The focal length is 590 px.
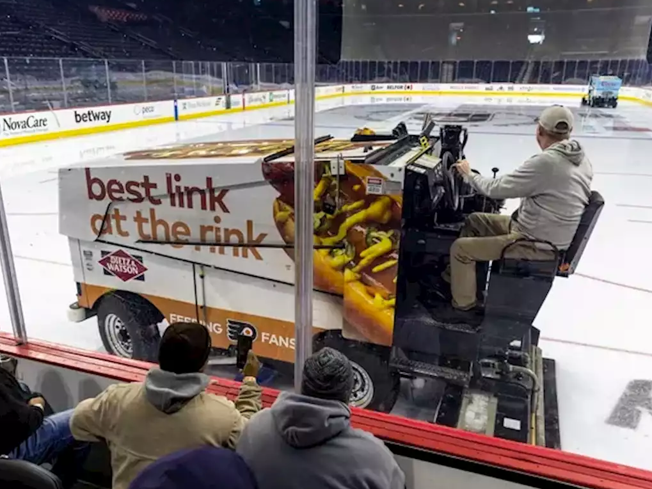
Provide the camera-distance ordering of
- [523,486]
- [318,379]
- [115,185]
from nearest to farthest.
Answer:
[318,379], [523,486], [115,185]

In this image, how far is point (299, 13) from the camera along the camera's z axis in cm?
159

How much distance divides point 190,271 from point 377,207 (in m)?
1.05

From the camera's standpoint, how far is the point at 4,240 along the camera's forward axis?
7.91ft

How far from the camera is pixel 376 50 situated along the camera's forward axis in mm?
28013

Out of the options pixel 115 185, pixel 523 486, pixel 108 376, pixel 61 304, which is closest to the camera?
pixel 523 486

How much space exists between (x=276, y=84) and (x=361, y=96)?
20.8 feet

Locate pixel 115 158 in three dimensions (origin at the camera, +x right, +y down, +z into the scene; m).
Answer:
(-1.13, -0.46, 3.15)

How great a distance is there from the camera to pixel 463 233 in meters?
2.78

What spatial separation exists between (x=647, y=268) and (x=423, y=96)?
2345 centimetres

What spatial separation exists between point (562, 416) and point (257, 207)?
1780 mm

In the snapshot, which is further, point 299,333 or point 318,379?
point 299,333

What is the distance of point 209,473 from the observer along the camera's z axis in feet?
3.34

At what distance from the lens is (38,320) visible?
3.71 m

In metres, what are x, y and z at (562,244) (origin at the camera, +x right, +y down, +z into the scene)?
(1.02, 0.00, 2.60)

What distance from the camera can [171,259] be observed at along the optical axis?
2923mm

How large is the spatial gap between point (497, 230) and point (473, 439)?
1.20m

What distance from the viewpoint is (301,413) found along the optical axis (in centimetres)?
129

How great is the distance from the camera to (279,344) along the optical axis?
286 cm

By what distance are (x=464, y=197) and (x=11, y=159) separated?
29.2ft

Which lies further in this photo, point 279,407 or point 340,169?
point 340,169

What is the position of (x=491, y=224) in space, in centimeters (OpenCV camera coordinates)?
(78, -9, 281)
